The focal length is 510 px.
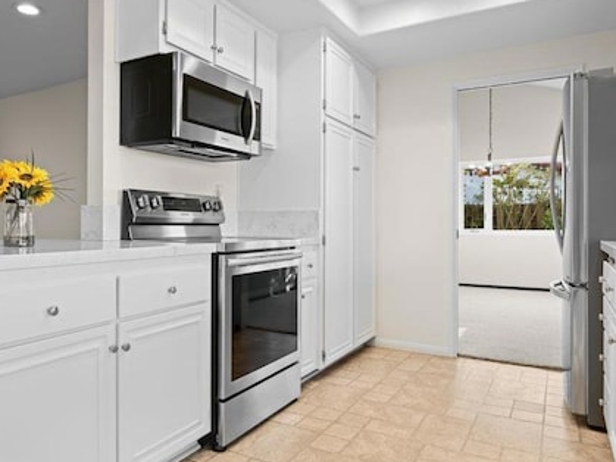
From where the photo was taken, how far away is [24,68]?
450cm

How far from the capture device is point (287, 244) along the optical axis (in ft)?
8.94

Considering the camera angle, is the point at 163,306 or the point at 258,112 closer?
the point at 163,306

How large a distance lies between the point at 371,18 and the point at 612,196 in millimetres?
1869

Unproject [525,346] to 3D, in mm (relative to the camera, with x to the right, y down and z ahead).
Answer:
(1748, 934, 4274)

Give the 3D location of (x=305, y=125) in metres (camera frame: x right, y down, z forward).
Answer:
(-0.03, -0.68, 3.29)

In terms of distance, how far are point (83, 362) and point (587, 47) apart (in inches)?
145

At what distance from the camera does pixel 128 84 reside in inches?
98.0

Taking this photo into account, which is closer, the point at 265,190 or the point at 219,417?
the point at 219,417

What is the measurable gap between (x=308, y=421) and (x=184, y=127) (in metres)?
1.61

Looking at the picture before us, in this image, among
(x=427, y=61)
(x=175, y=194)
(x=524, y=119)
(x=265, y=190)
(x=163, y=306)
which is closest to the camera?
(x=163, y=306)

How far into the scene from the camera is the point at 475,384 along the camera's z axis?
329 cm

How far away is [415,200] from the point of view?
13.3ft

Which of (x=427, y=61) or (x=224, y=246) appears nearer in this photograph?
(x=224, y=246)

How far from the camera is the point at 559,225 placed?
2.96 meters

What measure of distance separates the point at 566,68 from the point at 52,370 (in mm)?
3664

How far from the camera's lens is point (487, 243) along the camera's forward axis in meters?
8.01

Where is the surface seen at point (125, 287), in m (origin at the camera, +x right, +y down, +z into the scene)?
(-0.64, 0.20, 1.73)

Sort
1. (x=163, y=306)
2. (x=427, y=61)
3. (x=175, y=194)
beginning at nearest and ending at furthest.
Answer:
1. (x=163, y=306)
2. (x=175, y=194)
3. (x=427, y=61)

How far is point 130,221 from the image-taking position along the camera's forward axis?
2.48m

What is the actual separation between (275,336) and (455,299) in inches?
71.0

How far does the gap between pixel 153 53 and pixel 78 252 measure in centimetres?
125

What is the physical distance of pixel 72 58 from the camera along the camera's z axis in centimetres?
432
